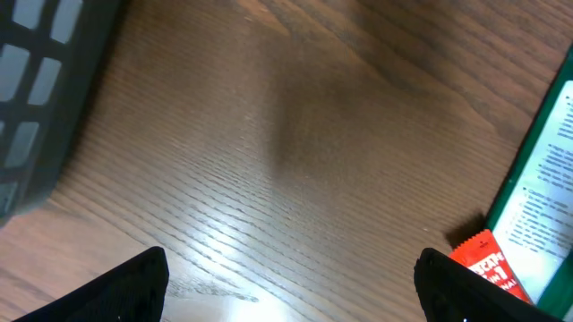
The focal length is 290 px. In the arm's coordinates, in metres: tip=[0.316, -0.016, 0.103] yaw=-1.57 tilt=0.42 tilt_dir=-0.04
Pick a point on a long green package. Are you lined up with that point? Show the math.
Long green package: pixel (530, 217)
Going straight down, the gripper lands at: (284, 203)
Gap right in the picture ≈ 0.166 m
Gap up in the picture ≈ -0.006 m
Picture right, in the arm's axes = (cos(yaw), sin(yaw)) = (cos(-1.57), sin(-1.57)) = (0.001, -1.000)
Picture up, in the arm's axes = (-sin(yaw), cos(yaw)) = (1.000, 0.001)
Move = gap right × picture right + gap up × picture up = 0.166 × (0.001, -1.000) + (-0.006) × (1.000, 0.001) = (-0.006, -0.166) m
New position = tip + move = (0.316, -0.016) + (-0.006, -0.166) = (0.310, -0.182) m
Length of the move = √((-0.006)² + (-0.166)²) = 0.166 m
Lined up (within 0.02 m)? 0.166 ≥ 0.02, so no
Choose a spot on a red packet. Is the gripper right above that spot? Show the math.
Red packet: pixel (478, 254)
Going straight down, the gripper lands at: (284, 203)
Gap right in the picture ≈ 0.128 m
Gap up in the picture ≈ -0.030 m
Picture right, in the arm's axes = (cos(yaw), sin(yaw)) = (cos(-1.57), sin(-1.57)) = (0.001, -1.000)
Picture up, in the arm's axes = (-sin(yaw), cos(yaw)) = (1.000, 0.001)
Move = gap right × picture right + gap up × picture up = 0.128 × (0.001, -1.000) + (-0.030) × (1.000, 0.001) = (-0.030, -0.128) m
New position = tip + move = (0.316, -0.016) + (-0.030, -0.128) = (0.286, -0.144) m
Length of the move = √((-0.030)² + (-0.128)²) = 0.131 m
Lined up (within 0.02 m)? 0.131 ≥ 0.02, so no
